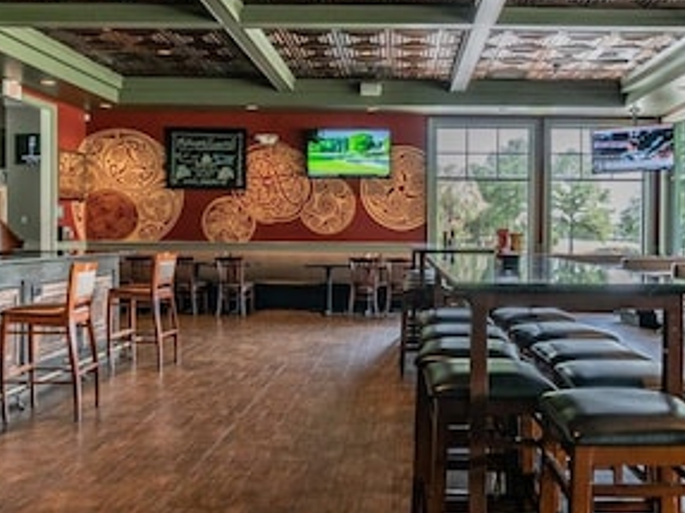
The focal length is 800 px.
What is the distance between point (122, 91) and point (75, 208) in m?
1.88

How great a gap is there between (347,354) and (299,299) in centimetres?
453

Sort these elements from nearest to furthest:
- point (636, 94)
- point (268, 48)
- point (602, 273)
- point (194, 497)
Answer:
point (602, 273) → point (194, 497) → point (268, 48) → point (636, 94)

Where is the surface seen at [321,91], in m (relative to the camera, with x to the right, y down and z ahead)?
(-0.29, -2.42, 11.68)

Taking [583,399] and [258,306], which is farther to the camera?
[258,306]

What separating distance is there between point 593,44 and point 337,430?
623 cm

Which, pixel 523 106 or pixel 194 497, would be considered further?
pixel 523 106

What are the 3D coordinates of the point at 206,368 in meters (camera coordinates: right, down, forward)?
(-1.16, 0.96, 7.00)

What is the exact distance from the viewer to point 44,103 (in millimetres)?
10909

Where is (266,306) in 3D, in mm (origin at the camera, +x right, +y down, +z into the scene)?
(-1142, 760, 12329)

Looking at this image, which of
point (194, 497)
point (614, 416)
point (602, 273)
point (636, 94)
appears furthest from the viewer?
point (636, 94)

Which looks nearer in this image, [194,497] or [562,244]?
[194,497]

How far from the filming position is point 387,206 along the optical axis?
41.2 feet

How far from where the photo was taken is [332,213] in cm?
1253

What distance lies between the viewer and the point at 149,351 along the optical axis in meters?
7.97

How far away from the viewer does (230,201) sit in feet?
41.2

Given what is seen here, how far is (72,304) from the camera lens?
16.7 feet

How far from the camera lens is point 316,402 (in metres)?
5.60

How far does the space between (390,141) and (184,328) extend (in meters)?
4.44

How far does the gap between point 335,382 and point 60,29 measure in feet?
16.7

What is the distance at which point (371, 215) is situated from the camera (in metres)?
12.6

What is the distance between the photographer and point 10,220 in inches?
419

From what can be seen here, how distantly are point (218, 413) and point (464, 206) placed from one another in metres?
8.14
